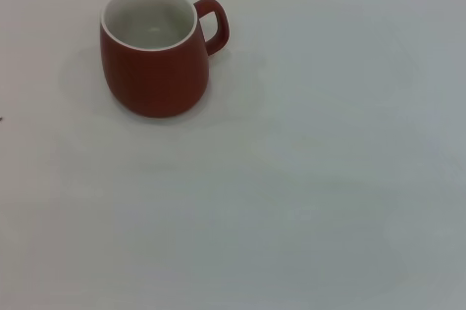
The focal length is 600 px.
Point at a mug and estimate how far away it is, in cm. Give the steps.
Location: (156, 51)
Endpoints: (100, 39), (208, 64)
Size in the image = √((208 − 100)² + (64 − 39)²) = 111 px
True size ≈ 9.4 cm
Depth = focal length × true size ÷ size in the image = 600 × 9.4 ÷ 111 = 50.8 cm
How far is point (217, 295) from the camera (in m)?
0.468
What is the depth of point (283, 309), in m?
0.468
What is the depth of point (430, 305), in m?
0.481
